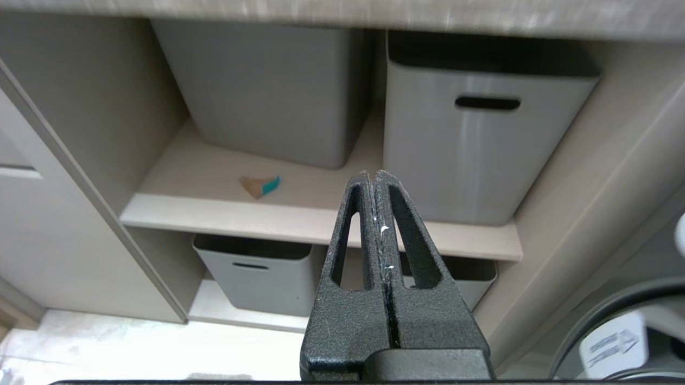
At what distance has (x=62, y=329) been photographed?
0.92 m

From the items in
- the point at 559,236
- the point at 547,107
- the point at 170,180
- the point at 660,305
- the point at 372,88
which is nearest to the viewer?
the point at 660,305

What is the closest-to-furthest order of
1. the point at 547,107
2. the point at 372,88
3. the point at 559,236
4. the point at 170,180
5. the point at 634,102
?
the point at 634,102 < the point at 547,107 < the point at 559,236 < the point at 170,180 < the point at 372,88

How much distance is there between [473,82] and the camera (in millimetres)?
408

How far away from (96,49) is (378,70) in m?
0.54

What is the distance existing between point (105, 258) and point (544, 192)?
0.83m

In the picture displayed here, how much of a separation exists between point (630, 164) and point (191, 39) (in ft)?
2.06

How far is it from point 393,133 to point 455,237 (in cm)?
24.3

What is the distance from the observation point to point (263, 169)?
726 millimetres

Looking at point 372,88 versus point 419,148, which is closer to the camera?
point 419,148

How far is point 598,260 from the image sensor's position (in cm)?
47.3

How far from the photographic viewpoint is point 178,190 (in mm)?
684

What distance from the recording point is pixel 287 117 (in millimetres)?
636

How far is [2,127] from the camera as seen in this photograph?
467mm

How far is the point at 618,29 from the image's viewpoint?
268 millimetres

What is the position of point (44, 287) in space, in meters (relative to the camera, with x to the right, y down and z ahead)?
(-0.743, 0.236, 0.851)

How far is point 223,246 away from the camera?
788 mm

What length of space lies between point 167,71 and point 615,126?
796 millimetres

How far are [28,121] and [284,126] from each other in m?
0.37

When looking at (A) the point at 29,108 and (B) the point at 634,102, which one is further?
(A) the point at 29,108

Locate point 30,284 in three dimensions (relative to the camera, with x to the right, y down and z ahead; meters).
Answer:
(-0.777, 0.230, 0.849)

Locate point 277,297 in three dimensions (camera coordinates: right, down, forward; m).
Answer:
(-0.160, 0.259, 0.849)
